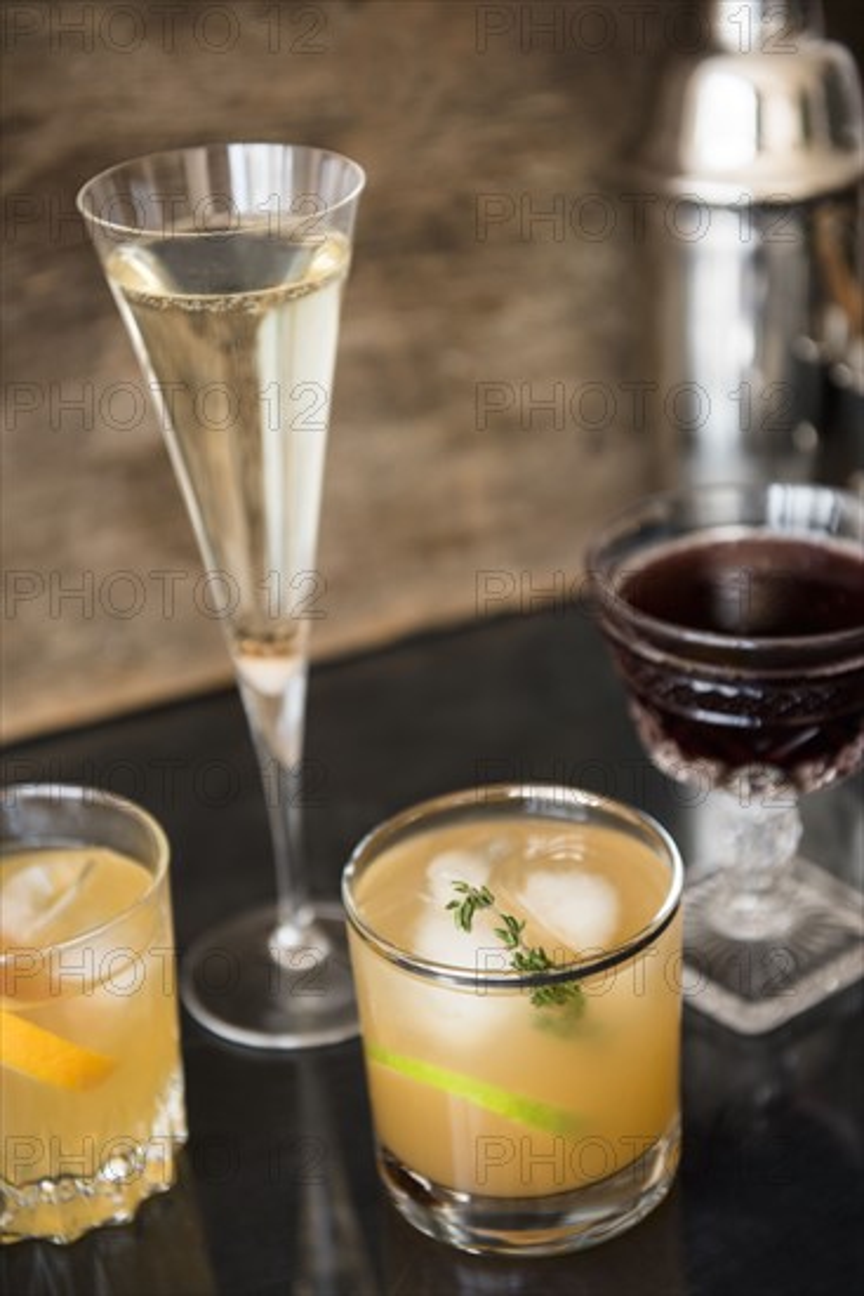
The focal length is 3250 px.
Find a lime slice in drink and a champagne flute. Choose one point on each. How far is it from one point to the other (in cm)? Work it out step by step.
Lime slice in drink: at (481, 1092), depth ≈ 76.8 cm
Champagne flute: at (248, 491), depth ≈ 83.3 cm
Difference in the image plane ≈ 15.6 cm
Depth difference = 83.3 - 76.8 = 6.5 cm
Distance = √(difference in the image plane² + depth difference²) = √(15.6² + 6.5²) = 16.9 cm
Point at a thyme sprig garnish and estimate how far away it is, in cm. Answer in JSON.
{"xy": [516, 948], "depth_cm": 76.9}
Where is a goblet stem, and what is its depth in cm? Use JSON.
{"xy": [754, 865], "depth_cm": 90.3}
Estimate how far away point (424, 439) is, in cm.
106.0
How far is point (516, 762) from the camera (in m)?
0.98
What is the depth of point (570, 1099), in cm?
77.1
